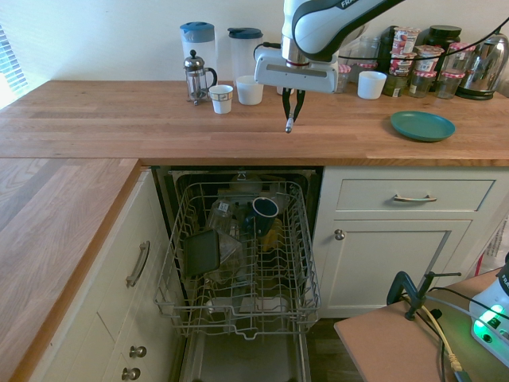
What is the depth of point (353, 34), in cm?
57.0
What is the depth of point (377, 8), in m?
0.47
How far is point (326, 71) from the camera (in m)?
0.71
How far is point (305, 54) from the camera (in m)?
0.57
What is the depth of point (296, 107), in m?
0.80
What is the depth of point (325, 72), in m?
0.72
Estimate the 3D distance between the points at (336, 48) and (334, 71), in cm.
16.5
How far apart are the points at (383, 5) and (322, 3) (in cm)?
9.6
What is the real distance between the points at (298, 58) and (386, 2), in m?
0.24
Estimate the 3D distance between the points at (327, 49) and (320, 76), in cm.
18.5
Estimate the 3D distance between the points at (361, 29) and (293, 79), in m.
0.19
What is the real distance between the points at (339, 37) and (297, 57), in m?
0.17
